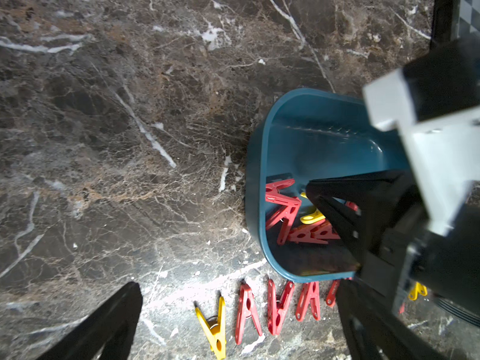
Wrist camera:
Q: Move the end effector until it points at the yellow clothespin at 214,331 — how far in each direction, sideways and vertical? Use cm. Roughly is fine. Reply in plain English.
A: Needs 2 cm to the left and 14 cm down to point at the yellow clothespin at 214,331.
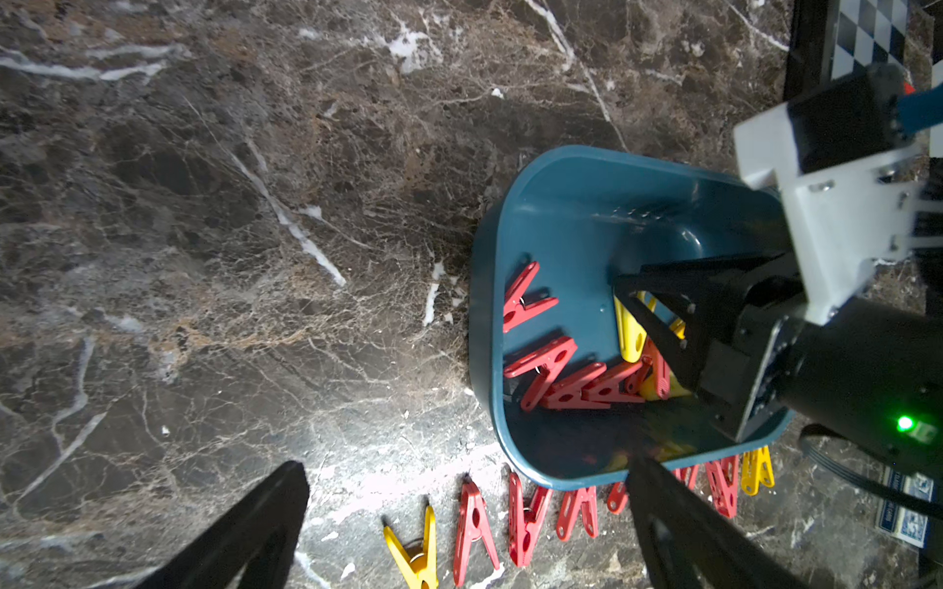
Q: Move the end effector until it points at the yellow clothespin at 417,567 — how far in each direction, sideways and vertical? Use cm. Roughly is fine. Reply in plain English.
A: Needs 3 cm to the left and 14 cm down to point at the yellow clothespin at 417,567.
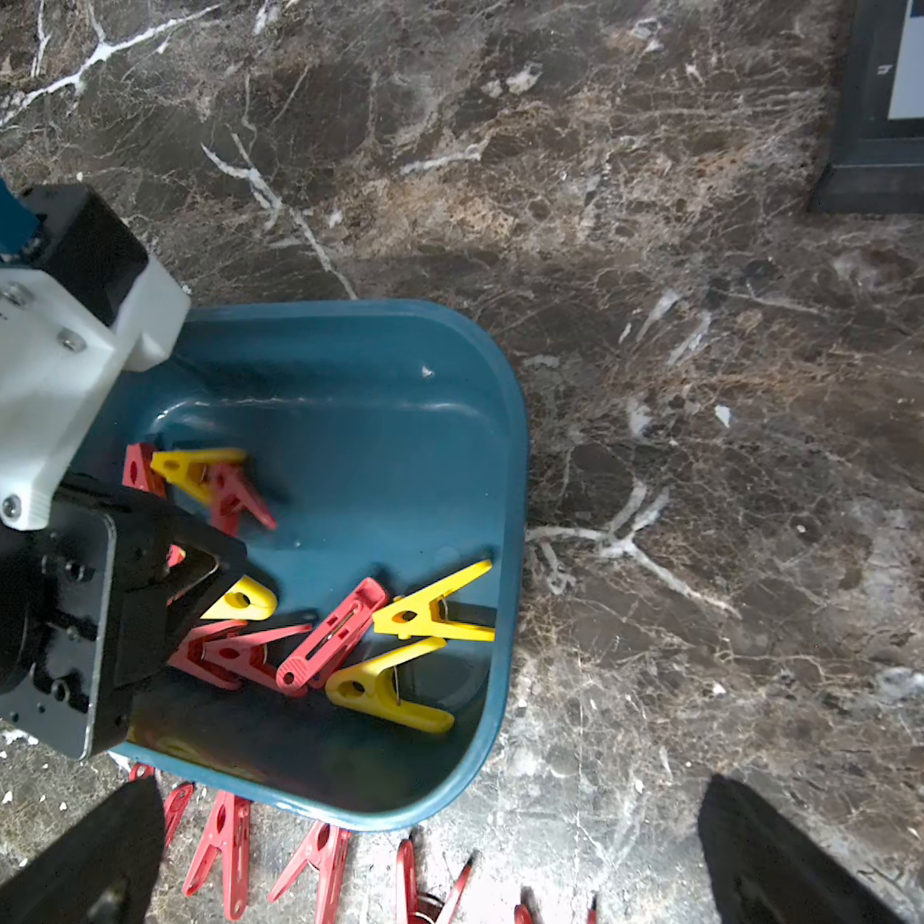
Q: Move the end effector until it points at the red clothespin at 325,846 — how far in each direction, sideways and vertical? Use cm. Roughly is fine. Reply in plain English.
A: Needs 4 cm to the left and 14 cm down to point at the red clothespin at 325,846.
